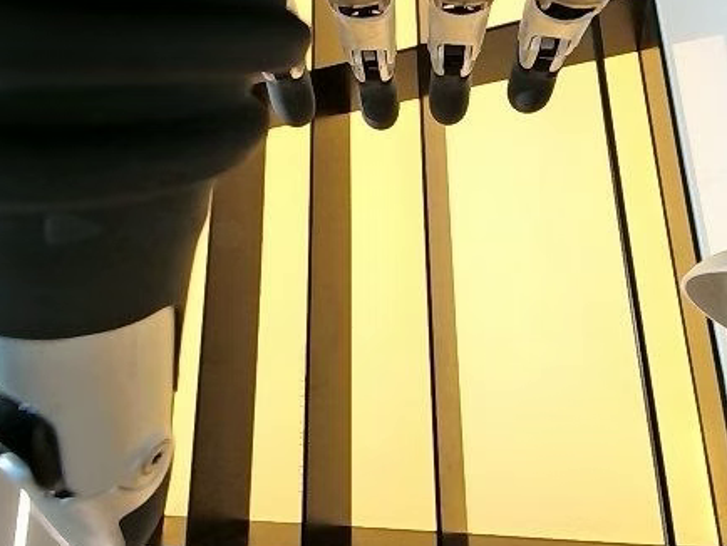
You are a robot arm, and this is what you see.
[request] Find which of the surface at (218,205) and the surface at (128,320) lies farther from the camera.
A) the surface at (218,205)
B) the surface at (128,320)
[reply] A
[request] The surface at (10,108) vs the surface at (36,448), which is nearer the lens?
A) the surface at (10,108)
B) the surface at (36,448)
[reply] A
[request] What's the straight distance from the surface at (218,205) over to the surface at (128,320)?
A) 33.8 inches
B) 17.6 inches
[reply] A
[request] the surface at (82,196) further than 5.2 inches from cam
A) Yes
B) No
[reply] B
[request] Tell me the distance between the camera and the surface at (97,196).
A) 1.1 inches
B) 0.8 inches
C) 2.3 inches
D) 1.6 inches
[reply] C
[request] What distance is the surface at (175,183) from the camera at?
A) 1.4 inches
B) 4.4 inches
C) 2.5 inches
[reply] C
